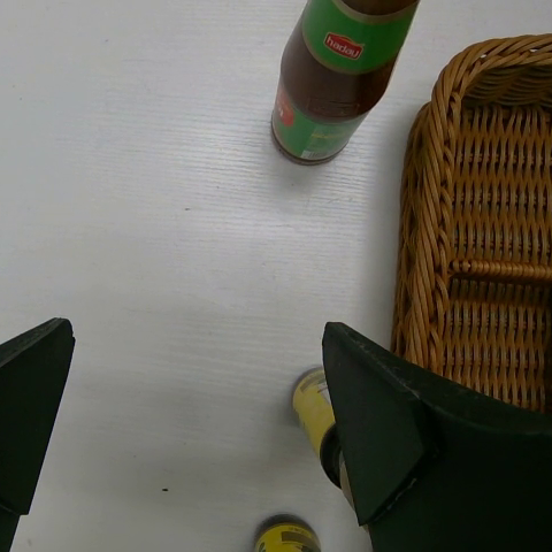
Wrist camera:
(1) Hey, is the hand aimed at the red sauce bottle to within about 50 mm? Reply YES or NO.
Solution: NO.
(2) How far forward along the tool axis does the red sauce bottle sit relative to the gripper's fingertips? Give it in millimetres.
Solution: Estimated 91 mm.
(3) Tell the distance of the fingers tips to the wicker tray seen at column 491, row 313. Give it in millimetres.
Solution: About 235 mm straight-line.
